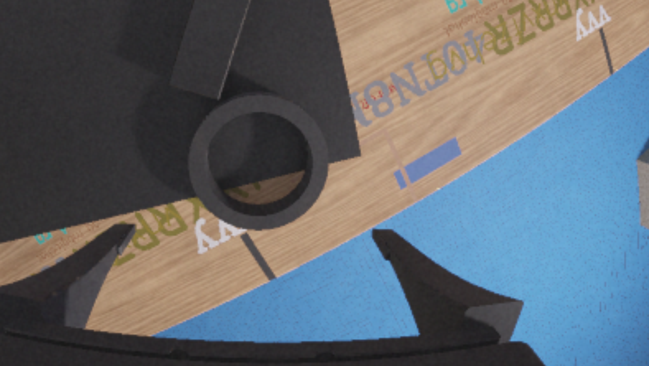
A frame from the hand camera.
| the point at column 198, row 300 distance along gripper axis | 13.5 cm |
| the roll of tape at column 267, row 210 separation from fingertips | 12.7 cm |
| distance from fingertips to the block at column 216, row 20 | 14.9 cm |
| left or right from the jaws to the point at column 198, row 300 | left |
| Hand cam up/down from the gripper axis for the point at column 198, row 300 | down |
